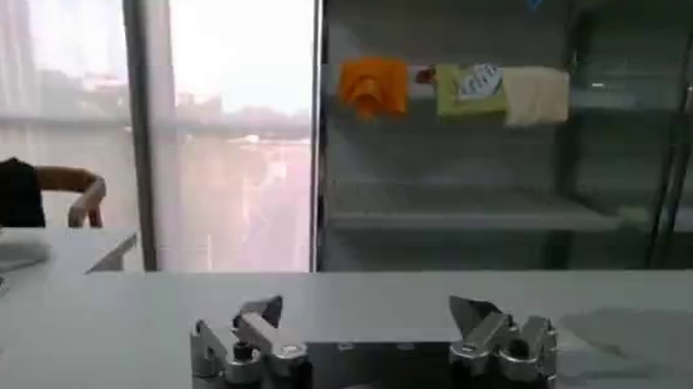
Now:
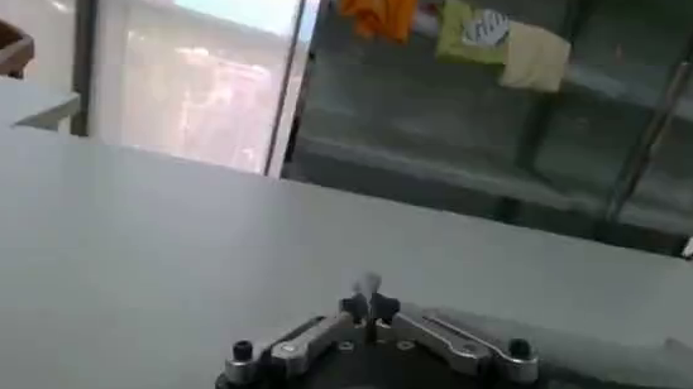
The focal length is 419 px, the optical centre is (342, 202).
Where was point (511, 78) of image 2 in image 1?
[517, 119]
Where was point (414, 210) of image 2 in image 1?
[422, 276]
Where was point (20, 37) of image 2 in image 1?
[95, 179]
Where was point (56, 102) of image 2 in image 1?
[116, 245]
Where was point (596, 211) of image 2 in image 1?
[645, 224]
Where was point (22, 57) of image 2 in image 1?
[96, 197]
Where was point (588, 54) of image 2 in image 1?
[598, 72]
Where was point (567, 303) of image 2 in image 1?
[567, 346]
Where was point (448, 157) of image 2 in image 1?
[479, 202]
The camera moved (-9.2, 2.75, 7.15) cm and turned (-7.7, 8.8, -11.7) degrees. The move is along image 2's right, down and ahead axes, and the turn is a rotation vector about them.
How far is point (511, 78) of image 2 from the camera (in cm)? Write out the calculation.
In image 1: (517, 119)
Lens distortion: small
With the camera's turn undone = (517, 119) rotated by (7.7, -8.8, 11.7) degrees = (468, 96)
Parallax in x = 468 - 511 = -43 px
Pixels from centre = 468 - 342 = 126 px
Depth = (focal length × move right - pixels from centre × move ahead) / parallax = (419 × (-9.2) - 126 × 7.15) / (-43) = (-3854.8 - 900.9) / (-43) = -4755.7 / (-43) = 110.6 cm
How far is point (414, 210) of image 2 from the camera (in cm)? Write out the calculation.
In image 1: (422, 276)
Lens distortion: small
With the camera's turn undone = (422, 276) rotated by (7.7, -8.8, 11.7) degrees = (346, 226)
Parallax in x = 346 - 414 = -68 px
Pixels from centre = 346 - 342 = 4 px
Depth = (focal length × move right - pixels from centre × move ahead) / parallax = (419 × (-9.2) - 4 × 7.15) / (-68) = (-3854.8 - 28.6) / (-68) = -3883.4 / (-68) = 57.1 cm
